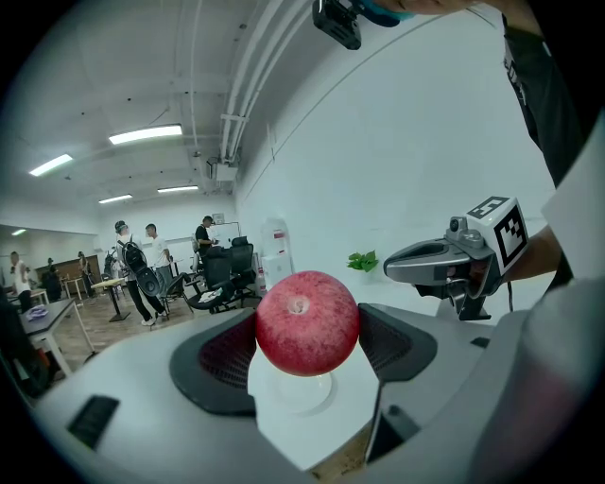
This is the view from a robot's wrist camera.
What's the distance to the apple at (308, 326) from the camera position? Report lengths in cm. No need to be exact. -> 7
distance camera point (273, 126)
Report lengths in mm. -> 1697
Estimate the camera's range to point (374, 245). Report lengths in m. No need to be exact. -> 0.79
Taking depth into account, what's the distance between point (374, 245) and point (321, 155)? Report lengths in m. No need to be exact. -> 0.80
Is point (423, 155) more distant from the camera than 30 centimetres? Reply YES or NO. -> YES
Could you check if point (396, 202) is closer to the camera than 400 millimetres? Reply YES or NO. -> NO
